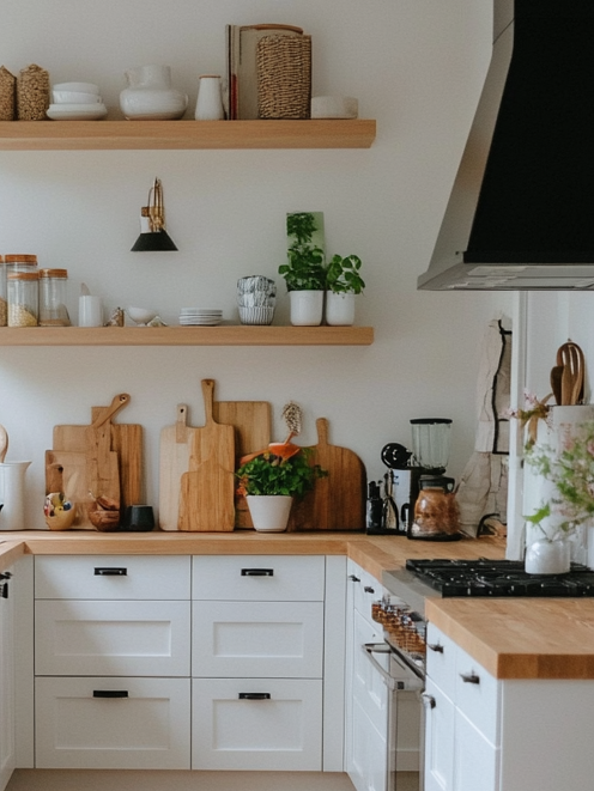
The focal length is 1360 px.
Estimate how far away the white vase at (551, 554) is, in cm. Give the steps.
Endpoints: (525, 556), (571, 556)
Actual size ≈ 12.3 cm
Apparent size = 571 - 525 = 46 px
Depth = focal length · actual size / apparent size = 1360 · 12.3 / 46 = 363.7 cm
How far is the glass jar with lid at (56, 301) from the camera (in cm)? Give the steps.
Endpoints: (54, 268), (54, 326)
Actual size ≈ 22.0 cm
Apparent size = 326 - 268 = 58 px
Depth = focal length · actual size / apparent size = 1360 · 22.0 / 58 = 515.9 cm
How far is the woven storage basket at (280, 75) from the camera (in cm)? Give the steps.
Endpoints: (284, 32), (283, 119)
Actual size ≈ 31.8 cm
Apparent size = √((284 - 283)² + (119 - 32)²) = 87 px
Depth = focal length · actual size / apparent size = 1360 · 31.8 / 87 = 497.1 cm
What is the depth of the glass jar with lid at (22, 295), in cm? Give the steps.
Endpoints: (22, 269), (22, 327)
Actual size ≈ 21.7 cm
Apparent size = 327 - 269 = 58 px
Depth = focal length · actual size / apparent size = 1360 · 21.7 / 58 = 508.8 cm
